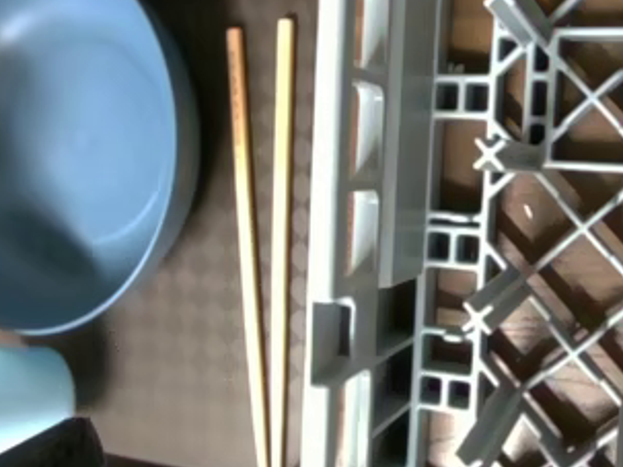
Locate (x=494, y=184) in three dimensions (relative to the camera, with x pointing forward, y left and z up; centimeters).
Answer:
(28.3, -8.0, 2.2)

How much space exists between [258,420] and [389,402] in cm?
8.9

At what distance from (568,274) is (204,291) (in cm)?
19.4

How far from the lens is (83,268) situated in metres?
0.404

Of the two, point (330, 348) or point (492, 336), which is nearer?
point (330, 348)

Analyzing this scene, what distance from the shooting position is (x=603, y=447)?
28.0cm

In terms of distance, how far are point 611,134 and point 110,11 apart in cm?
27.1

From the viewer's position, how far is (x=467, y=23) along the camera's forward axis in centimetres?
29.3

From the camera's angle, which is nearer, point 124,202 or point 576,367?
point 576,367

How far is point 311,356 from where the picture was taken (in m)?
0.237

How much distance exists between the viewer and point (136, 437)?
0.408m

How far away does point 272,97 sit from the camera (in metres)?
0.344

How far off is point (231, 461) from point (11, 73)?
10.10 inches

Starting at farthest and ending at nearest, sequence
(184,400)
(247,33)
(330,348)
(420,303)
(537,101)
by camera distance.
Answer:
(184,400), (247,33), (420,303), (537,101), (330,348)

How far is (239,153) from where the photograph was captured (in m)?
0.352

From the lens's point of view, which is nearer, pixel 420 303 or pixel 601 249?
pixel 601 249

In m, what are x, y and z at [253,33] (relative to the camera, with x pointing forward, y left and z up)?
(0.347, 0.028, 0.101)

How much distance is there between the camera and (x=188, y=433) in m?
0.390

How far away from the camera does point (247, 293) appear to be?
0.355 meters

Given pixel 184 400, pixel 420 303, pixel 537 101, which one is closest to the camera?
pixel 537 101

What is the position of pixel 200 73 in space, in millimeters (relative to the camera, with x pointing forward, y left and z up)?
(365, 57, 85)

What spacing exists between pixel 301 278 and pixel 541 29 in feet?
0.545

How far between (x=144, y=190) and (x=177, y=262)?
0.043 m
